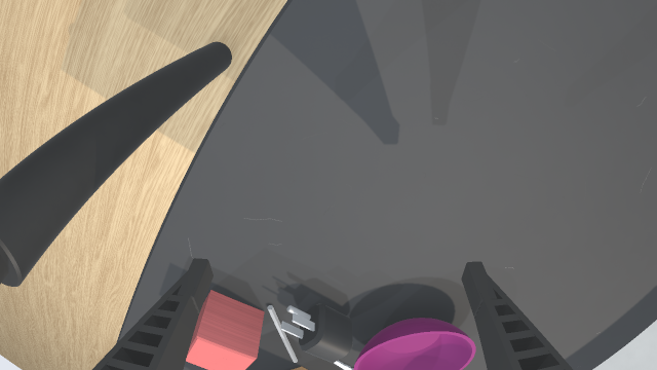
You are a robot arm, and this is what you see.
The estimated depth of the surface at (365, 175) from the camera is 0.177 m.
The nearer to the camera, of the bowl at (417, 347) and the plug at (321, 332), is the plug.
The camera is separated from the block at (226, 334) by 0.205 m.
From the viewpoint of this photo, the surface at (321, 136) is 0.166 m away.
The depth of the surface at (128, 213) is 1.172 m.
